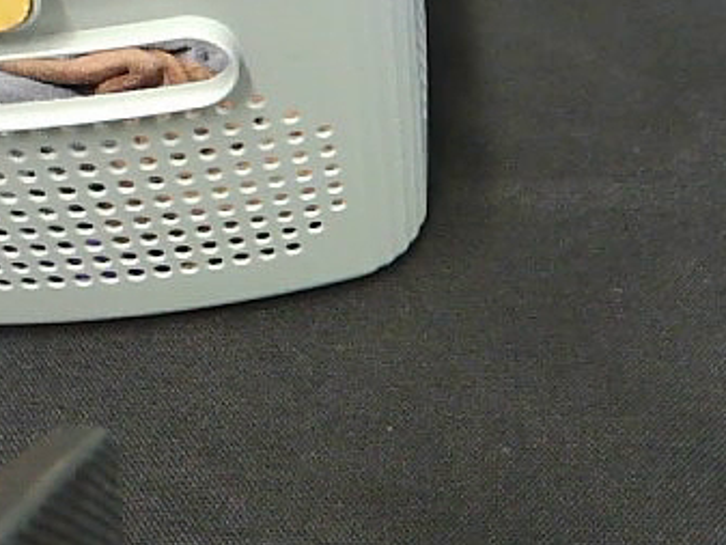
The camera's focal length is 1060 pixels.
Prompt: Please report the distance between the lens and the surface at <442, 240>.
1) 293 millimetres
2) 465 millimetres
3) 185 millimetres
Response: 2) 465 millimetres

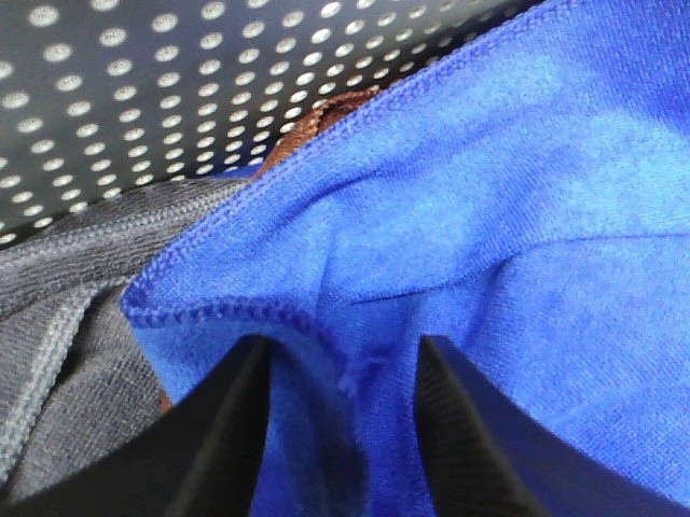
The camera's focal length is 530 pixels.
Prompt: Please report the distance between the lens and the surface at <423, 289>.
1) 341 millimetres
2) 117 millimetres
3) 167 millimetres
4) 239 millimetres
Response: 3) 167 millimetres

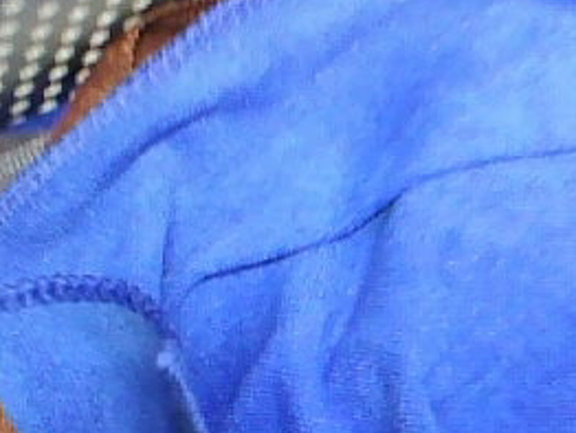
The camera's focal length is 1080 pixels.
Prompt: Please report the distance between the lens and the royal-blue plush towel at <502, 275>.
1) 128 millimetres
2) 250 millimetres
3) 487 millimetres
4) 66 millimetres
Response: 2) 250 millimetres

